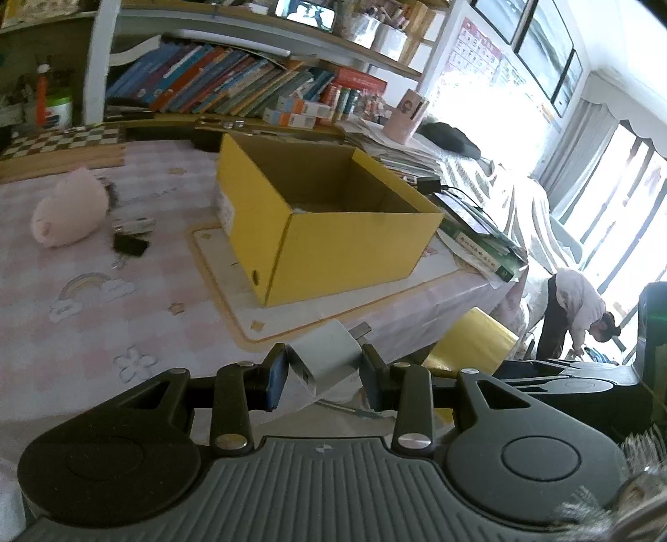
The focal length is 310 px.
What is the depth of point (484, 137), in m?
1.698
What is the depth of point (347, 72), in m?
0.817
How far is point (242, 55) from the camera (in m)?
0.615
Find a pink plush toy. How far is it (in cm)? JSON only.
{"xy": [75, 209], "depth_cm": 26.5}
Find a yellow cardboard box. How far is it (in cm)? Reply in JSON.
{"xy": [316, 219], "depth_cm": 26.9}
